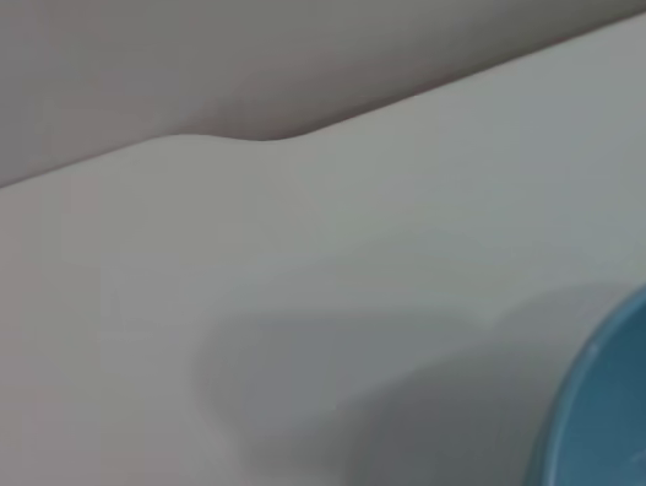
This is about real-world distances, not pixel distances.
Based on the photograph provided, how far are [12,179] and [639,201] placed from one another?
0.249 m

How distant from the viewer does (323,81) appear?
0.323m

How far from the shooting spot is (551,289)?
27.4 centimetres

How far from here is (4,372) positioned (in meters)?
0.262

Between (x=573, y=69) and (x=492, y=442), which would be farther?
(x=573, y=69)

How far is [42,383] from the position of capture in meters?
0.260

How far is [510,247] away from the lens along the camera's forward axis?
11.16 inches

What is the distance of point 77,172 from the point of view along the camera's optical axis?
0.306 metres

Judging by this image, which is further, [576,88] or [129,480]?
[576,88]

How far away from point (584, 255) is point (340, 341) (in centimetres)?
9.8

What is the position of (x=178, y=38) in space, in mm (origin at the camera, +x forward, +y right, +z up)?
(274, -53, 75)

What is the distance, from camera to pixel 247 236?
28.9 cm

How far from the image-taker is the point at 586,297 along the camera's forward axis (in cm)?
27.2

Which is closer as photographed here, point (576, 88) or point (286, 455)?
point (286, 455)

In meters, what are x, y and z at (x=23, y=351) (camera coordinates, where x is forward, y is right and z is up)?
(0.266, -0.105, -0.038)

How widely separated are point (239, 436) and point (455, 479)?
0.233 feet

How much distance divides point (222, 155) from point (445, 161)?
0.302 feet

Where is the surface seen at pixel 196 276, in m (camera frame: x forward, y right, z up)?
(0.280, -0.047, -0.013)

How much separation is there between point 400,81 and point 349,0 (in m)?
0.061

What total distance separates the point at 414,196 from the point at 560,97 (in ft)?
0.272

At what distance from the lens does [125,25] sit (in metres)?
0.261
